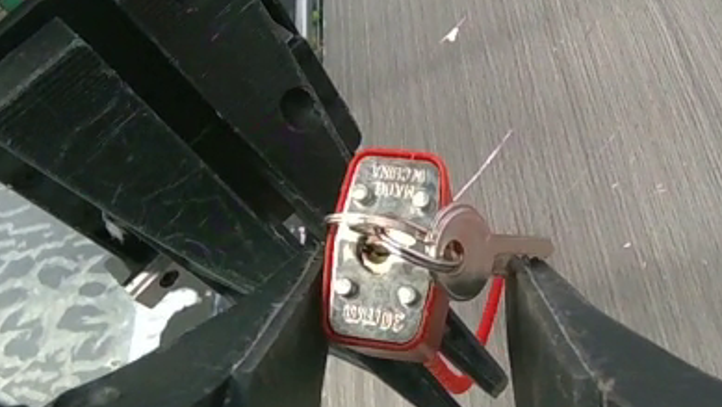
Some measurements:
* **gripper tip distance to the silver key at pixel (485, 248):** 2.2cm
